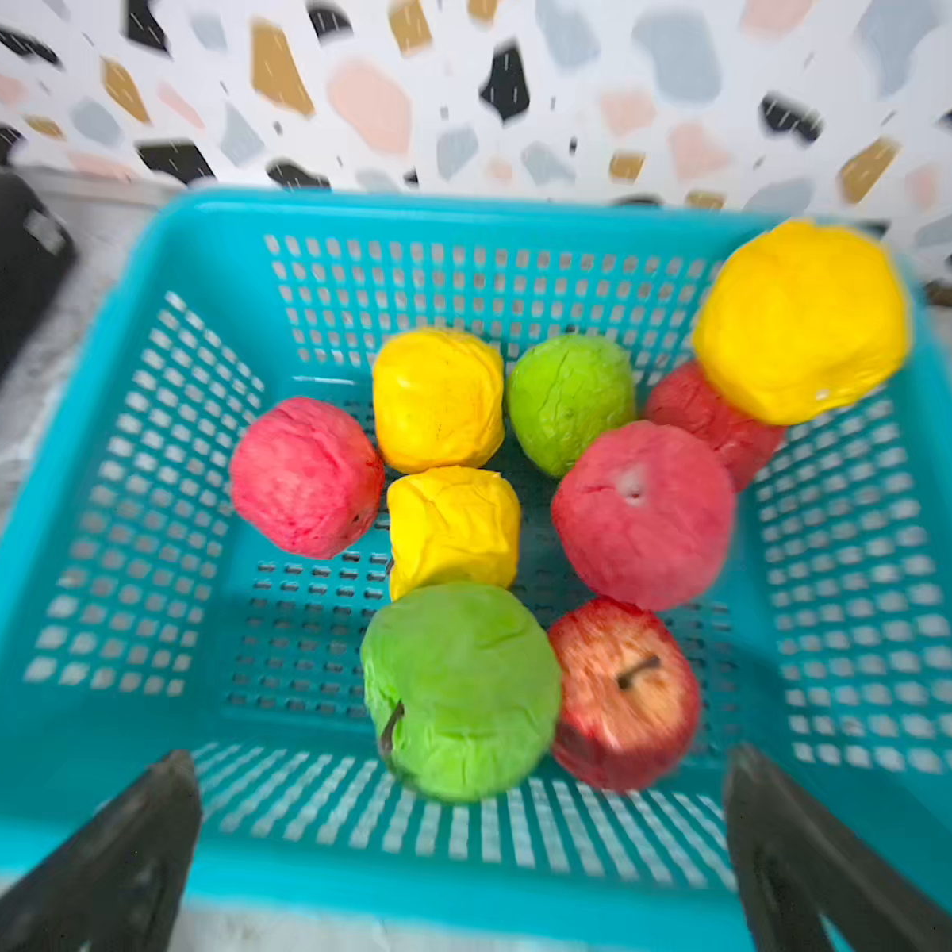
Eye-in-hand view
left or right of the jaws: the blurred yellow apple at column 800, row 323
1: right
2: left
1
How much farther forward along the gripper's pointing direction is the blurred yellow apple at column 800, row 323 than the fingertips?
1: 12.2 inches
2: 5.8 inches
2
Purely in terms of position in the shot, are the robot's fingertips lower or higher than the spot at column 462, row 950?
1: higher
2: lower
1
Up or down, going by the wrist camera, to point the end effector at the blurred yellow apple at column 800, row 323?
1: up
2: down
1
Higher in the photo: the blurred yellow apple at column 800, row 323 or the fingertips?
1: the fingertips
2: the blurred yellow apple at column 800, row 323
2
